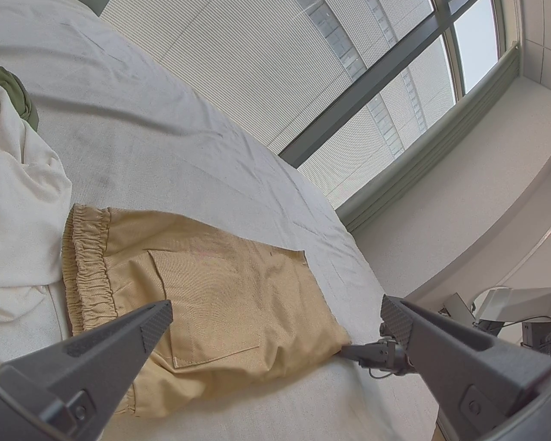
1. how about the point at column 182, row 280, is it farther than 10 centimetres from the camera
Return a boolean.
True
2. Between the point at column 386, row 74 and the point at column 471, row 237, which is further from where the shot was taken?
The point at column 471, row 237
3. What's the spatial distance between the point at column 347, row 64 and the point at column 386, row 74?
26.3 centimetres
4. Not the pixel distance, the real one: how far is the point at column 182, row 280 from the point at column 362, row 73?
158.2 centimetres
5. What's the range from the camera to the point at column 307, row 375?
31.3 centimetres
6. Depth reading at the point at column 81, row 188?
21.0 centimetres
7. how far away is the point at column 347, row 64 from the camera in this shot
115.1 centimetres
